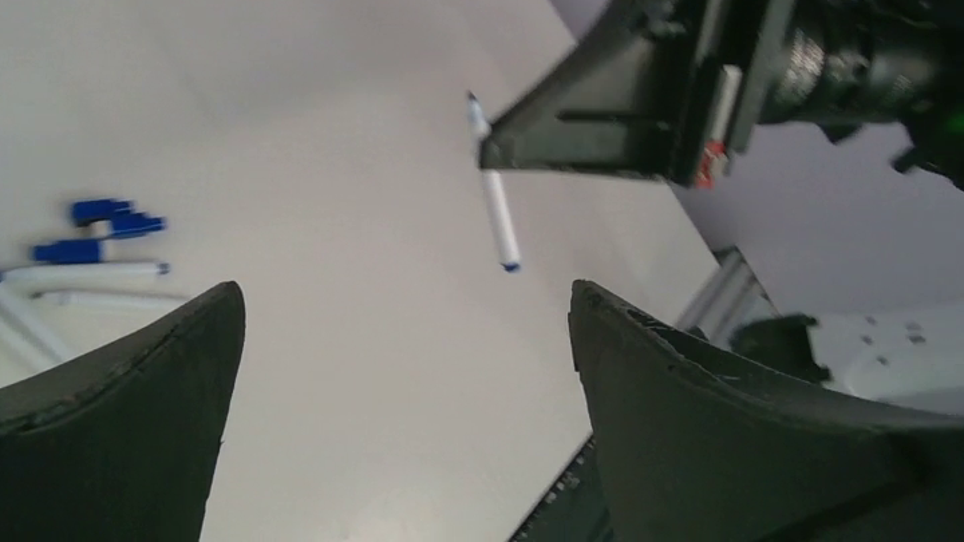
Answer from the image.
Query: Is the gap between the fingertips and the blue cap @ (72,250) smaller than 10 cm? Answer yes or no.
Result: No
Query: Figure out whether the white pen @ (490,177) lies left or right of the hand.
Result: Right
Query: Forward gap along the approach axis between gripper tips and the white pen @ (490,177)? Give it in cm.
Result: 9.3 cm
